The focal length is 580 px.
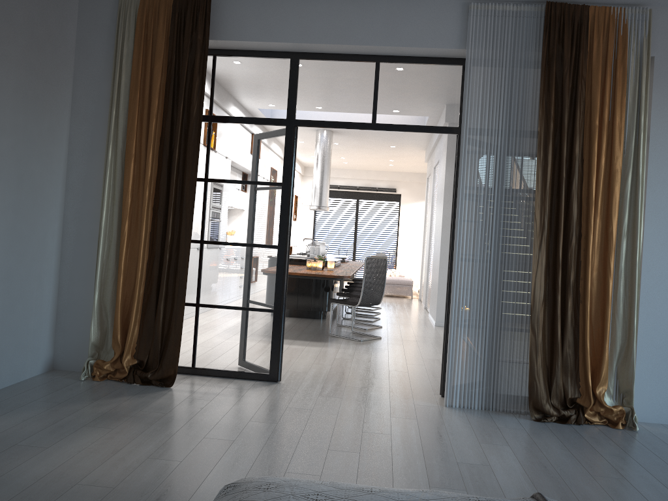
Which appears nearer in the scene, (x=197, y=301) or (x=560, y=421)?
(x=560, y=421)

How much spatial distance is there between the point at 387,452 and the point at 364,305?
3.81 meters

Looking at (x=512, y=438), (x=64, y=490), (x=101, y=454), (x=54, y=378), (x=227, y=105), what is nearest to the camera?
(x=64, y=490)

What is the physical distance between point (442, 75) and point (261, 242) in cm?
199

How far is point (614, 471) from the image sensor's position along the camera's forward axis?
3227 millimetres

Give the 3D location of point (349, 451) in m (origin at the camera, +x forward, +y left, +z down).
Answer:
(3.27, -0.09, 1.22)

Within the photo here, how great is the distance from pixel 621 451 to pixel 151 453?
9.17ft

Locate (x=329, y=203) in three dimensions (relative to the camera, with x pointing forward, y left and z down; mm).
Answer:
(17691, 130, -984)

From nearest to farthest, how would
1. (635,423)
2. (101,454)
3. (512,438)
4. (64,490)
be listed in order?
1. (64,490)
2. (101,454)
3. (512,438)
4. (635,423)

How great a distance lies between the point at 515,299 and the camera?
14.1ft

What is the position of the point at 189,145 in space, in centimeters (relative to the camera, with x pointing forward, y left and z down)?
(443, 111, -69)

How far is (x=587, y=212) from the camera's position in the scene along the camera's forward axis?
13.8ft

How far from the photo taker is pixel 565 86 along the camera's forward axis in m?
4.20

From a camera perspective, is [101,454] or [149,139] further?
[149,139]

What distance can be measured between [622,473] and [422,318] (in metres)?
6.32

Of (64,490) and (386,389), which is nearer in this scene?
(64,490)

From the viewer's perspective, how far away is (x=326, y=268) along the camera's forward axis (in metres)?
8.03

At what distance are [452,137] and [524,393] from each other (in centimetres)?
522

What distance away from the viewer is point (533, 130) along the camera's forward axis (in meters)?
4.32

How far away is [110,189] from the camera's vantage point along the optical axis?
4.56 meters

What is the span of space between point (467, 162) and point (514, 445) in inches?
79.4

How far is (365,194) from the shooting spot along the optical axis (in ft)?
56.9

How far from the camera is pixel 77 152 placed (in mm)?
4661
